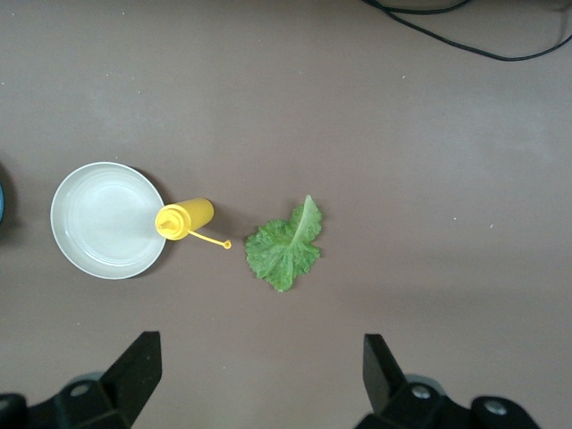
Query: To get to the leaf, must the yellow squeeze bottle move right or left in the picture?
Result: right
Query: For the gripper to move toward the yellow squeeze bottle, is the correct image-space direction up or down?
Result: up
